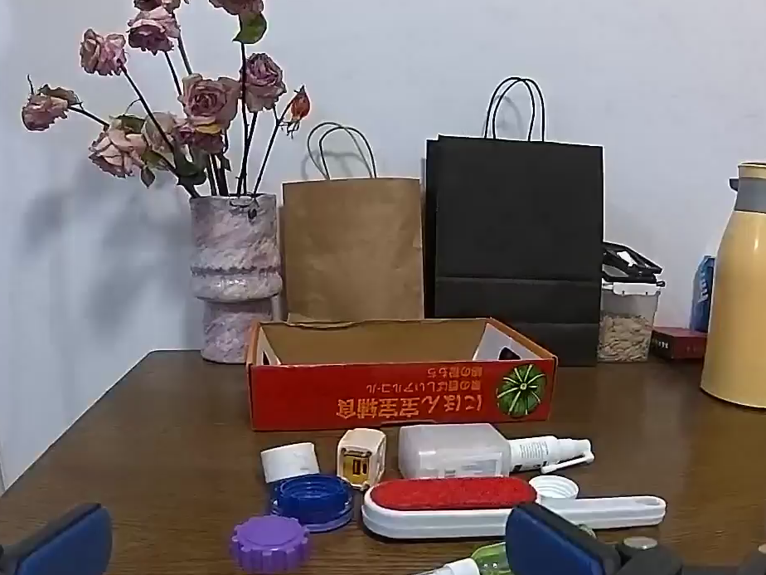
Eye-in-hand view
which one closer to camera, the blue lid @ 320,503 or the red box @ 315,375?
the blue lid
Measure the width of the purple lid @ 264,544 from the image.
0.052 m
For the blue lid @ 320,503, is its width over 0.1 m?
no
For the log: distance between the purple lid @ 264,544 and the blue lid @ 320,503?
0.061 m
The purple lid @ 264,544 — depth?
0.389 m
